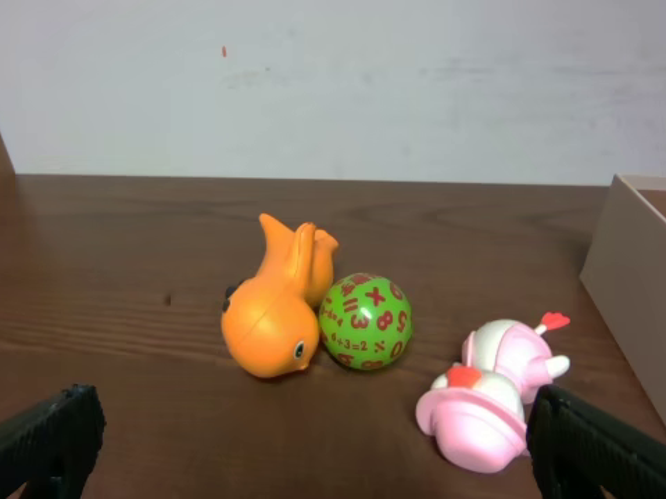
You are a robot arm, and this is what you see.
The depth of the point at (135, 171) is 0.666 meters.
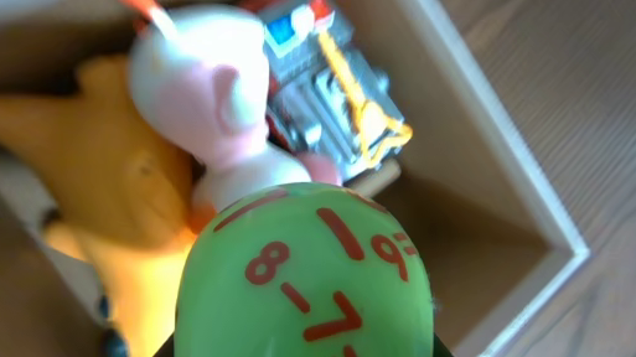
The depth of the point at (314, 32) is 0.169 meters.
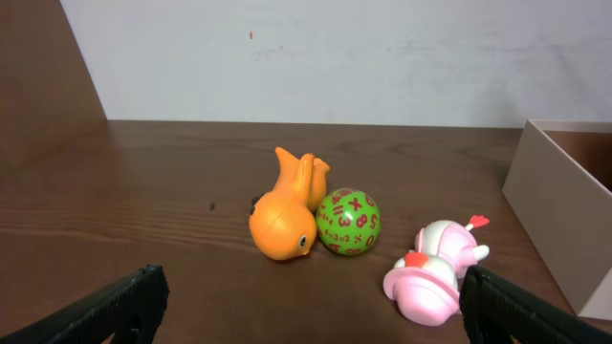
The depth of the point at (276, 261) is 0.324 meters.
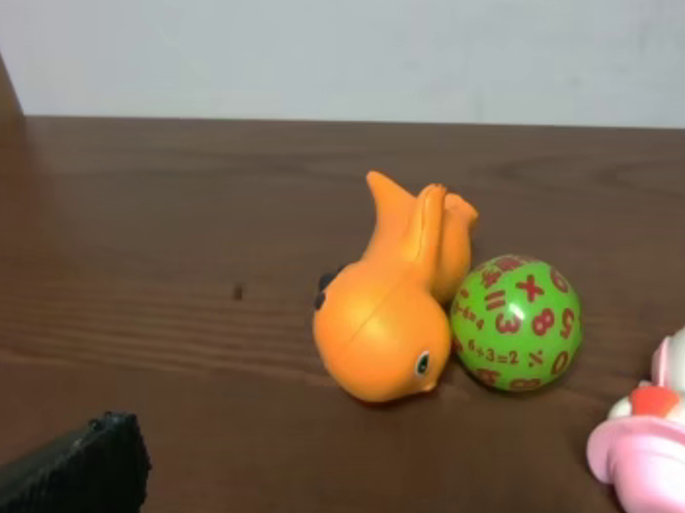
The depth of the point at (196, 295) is 0.429 meters.
